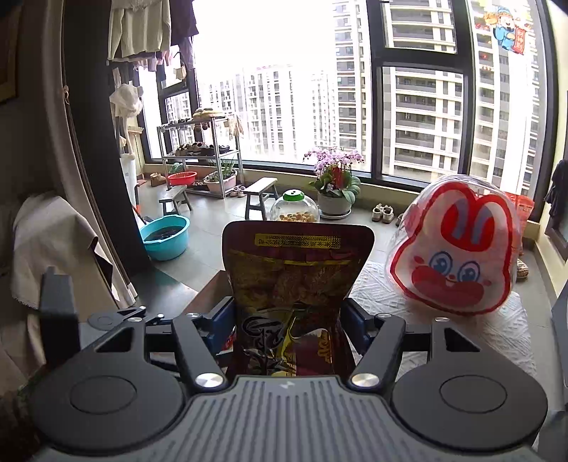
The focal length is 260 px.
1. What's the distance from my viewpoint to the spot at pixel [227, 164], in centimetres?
249.1 centimetres
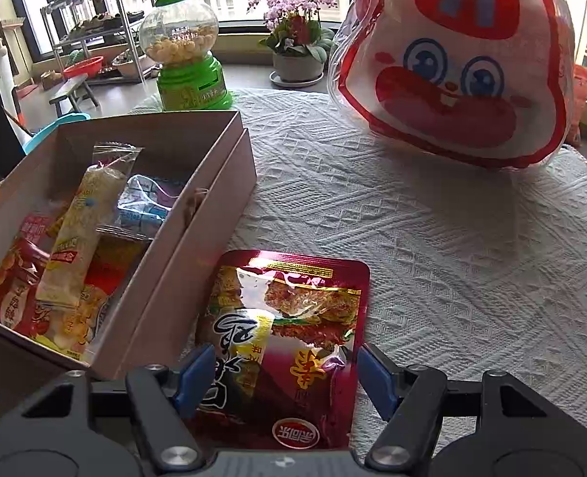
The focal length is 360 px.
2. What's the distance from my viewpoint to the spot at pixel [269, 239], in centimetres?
25.0 centimetres
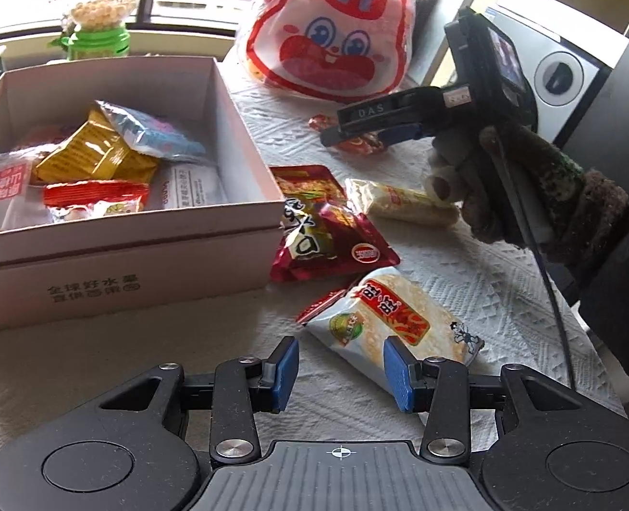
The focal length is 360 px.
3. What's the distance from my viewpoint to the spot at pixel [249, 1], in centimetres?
160.3 centimetres
